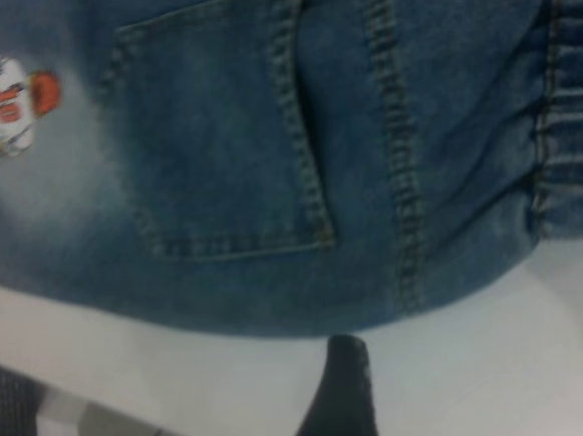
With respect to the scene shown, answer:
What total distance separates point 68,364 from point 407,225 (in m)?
0.278

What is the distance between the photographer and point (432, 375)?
10.51 inches

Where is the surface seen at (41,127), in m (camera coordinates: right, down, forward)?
(-0.144, -0.052, 0.355)

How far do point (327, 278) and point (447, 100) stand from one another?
90 millimetres

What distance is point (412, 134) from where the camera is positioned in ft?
0.763

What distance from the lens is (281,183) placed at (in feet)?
0.890

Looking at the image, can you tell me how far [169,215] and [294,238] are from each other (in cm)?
7.6

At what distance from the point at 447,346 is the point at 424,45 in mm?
124

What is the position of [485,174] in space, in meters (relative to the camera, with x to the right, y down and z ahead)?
(0.070, -0.016, 0.222)

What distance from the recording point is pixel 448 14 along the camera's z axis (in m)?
0.218

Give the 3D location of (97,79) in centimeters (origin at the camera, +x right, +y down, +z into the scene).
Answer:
(-10.0, -7.2, 31.8)

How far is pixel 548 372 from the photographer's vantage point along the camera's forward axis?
0.239m

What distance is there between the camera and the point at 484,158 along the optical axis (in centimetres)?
22.2

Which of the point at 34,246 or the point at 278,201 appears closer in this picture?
the point at 278,201

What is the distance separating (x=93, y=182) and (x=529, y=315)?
231 mm

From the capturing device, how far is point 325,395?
0.330ft

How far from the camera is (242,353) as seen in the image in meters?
0.328

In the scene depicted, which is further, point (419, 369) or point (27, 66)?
point (27, 66)

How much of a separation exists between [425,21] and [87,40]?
18.1 centimetres

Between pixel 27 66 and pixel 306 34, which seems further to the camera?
pixel 27 66

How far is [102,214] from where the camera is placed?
0.340 m
